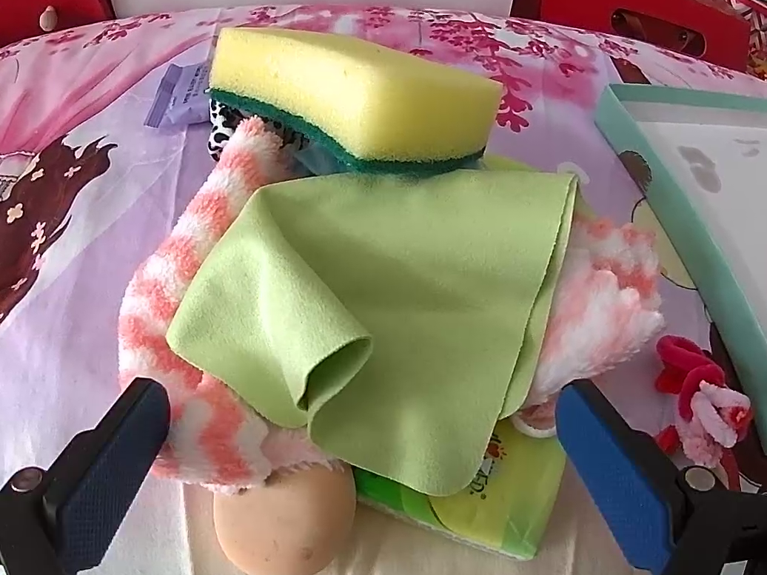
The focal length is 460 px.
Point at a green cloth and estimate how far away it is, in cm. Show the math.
Position in the image: (377, 312)
Edges: (232, 226), (538, 350)
Apparent size = √((538 - 232)² + (350 - 226)²) = 330 px
True size ≈ 9.2 cm
Depth = focal length · true size / apparent size = 460 · 9.2 / 330 = 12.8 cm
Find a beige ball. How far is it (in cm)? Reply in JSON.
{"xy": [282, 530], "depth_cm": 10.4}
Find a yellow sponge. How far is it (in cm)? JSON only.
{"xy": [385, 109], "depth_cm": 11.9}
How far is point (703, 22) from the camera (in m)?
0.389
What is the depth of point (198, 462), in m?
0.099
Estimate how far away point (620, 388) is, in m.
0.157
